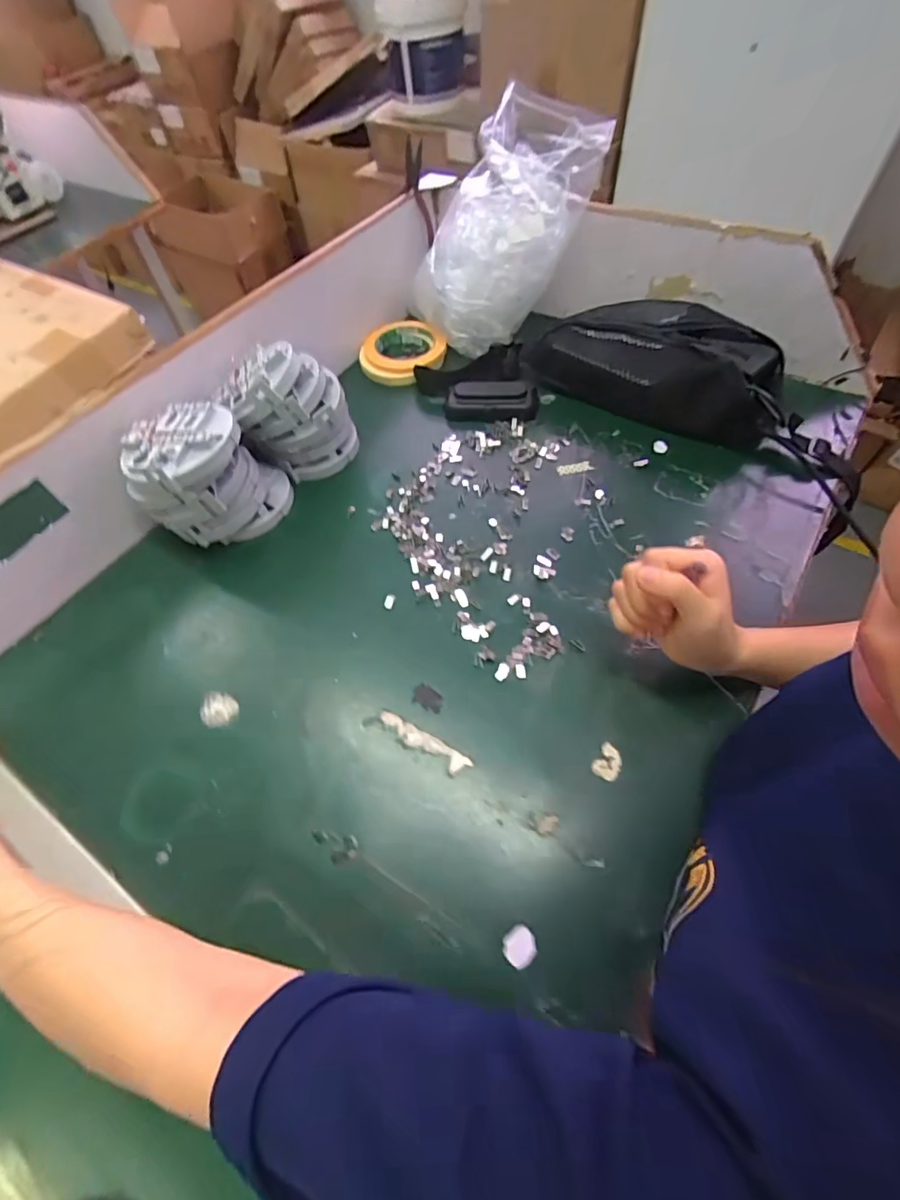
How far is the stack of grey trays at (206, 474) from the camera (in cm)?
49.4
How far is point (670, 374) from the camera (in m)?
0.522
